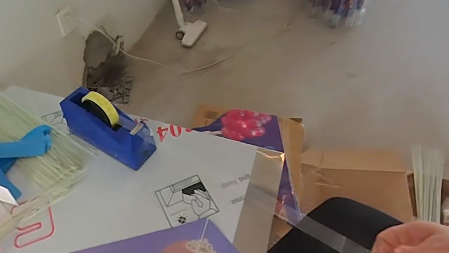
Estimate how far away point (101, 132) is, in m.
0.645
